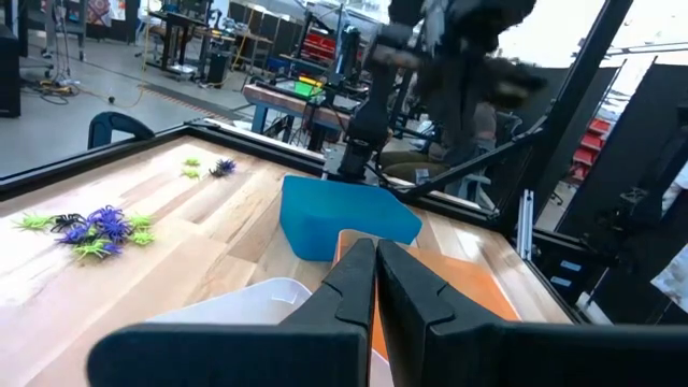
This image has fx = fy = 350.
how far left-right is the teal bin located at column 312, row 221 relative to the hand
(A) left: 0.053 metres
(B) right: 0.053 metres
A
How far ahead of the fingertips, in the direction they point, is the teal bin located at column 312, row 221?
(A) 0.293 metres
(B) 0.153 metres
A
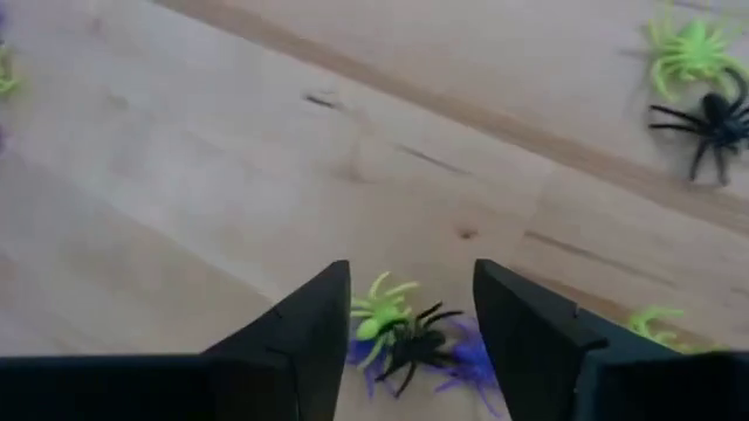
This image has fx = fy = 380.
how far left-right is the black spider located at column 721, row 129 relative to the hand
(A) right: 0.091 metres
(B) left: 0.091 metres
A
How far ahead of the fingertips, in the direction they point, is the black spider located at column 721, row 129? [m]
0.018 metres
